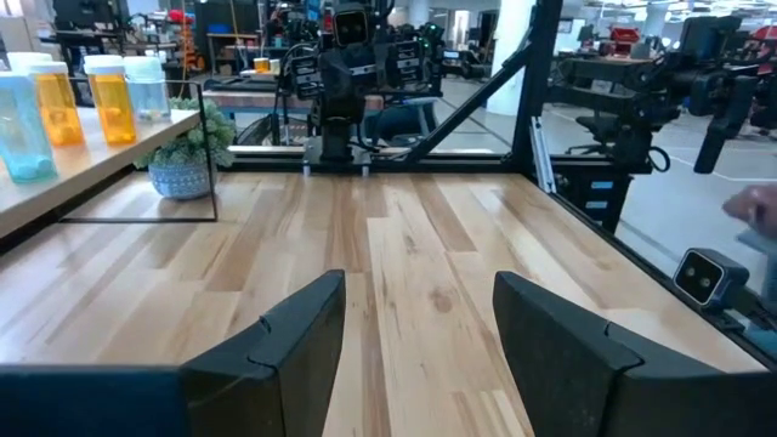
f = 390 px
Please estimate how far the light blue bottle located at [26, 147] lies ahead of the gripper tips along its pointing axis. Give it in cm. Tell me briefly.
The light blue bottle located at [26, 147]: 14.0 cm.

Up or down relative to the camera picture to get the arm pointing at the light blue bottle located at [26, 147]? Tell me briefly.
Move up in the image.

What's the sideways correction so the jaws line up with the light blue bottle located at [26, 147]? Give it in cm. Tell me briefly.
Just about 23.2 cm left.

